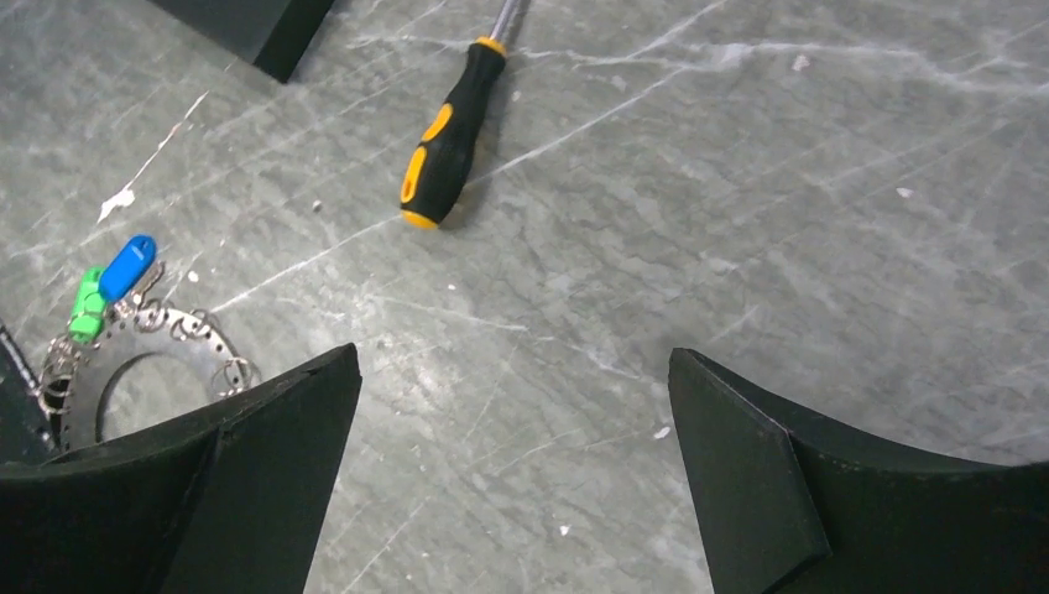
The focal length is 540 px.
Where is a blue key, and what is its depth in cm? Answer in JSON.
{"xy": [125, 271], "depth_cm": 33.7}
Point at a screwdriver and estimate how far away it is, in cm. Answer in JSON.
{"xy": [442, 157], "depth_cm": 26.3}
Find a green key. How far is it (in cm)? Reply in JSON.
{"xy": [89, 308], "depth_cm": 34.3}
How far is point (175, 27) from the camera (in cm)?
35.0
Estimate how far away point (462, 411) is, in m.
0.279
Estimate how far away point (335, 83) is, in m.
0.316
